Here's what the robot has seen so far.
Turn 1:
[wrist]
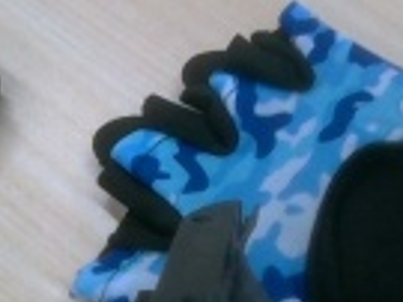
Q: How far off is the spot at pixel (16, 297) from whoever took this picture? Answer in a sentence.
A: The distance from the camera to the spot at pixel (16, 297) is 145 millimetres.
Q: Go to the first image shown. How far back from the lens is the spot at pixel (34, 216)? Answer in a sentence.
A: Seen from the camera, the spot at pixel (34, 216) lies at a depth of 155 millimetres.
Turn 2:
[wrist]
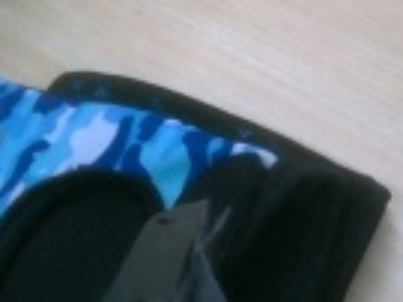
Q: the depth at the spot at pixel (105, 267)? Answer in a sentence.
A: The z-distance from the camera to the spot at pixel (105, 267) is 136 millimetres.
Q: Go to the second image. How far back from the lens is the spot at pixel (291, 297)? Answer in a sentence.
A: The depth of the spot at pixel (291, 297) is 129 millimetres.
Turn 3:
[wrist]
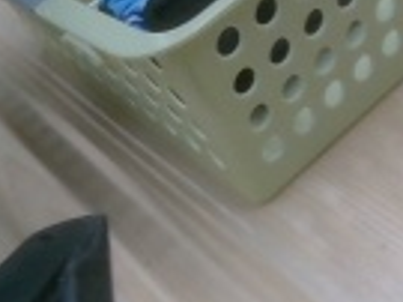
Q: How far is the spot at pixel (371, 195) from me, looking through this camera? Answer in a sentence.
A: From the viewpoint of this photo, the spot at pixel (371, 195) is 218 millimetres away.
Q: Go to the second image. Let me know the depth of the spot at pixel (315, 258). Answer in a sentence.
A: The estimated depth of the spot at pixel (315, 258) from the camera is 137 millimetres.
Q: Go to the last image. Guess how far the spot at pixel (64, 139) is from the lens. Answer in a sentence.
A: Looking through the camera, the spot at pixel (64, 139) is about 307 millimetres away.
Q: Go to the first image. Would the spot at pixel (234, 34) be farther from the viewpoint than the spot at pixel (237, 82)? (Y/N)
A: Y.
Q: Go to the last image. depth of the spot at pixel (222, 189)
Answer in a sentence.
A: Relative to the camera, the spot at pixel (222, 189) sits at a depth of 248 millimetres.
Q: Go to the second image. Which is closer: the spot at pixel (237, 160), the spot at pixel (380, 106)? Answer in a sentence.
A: For the spot at pixel (237, 160) versus the spot at pixel (380, 106), closer to the camera is the spot at pixel (237, 160).
